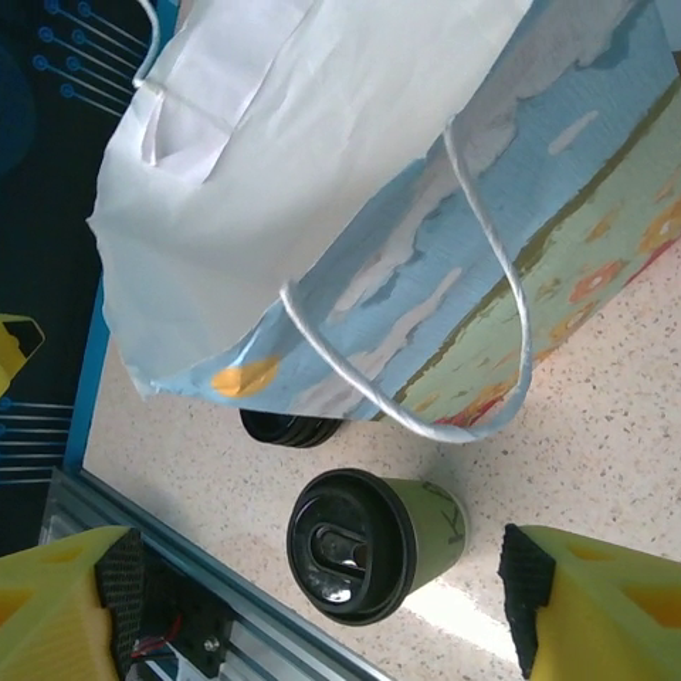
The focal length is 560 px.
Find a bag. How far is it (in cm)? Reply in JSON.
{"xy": [290, 145], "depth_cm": 29.8}
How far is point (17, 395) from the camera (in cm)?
75.6
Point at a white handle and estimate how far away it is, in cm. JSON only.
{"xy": [444, 433], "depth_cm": 16.7}
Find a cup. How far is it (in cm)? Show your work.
Position in the image: (372, 538)
Edges: (323, 473), (414, 589)
Size in the image = sqrt((414 - 323)^2 + (589 - 473)^2) = 147 px
Actual size ≈ 8.3 cm
Distance = focal length * actual size / size in the image = 560 * 8.3 / 147 = 31.6 cm
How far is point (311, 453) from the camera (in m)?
0.50
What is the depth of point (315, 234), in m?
0.35
